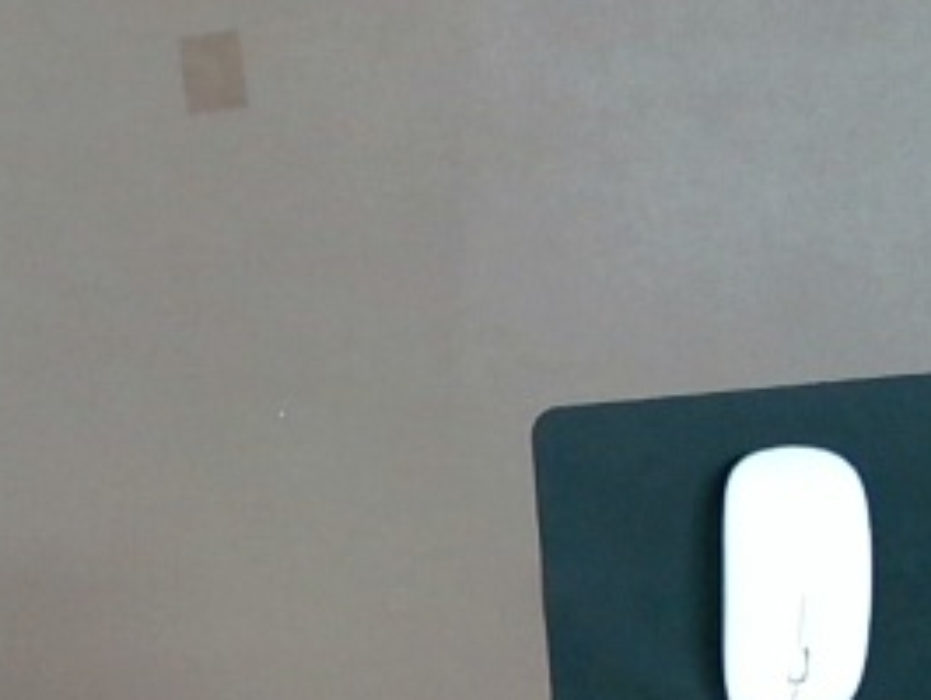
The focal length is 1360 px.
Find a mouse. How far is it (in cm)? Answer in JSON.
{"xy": [799, 519], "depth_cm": 53.5}
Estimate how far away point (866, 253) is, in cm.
53.6
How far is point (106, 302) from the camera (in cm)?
54.0
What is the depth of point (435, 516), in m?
0.551
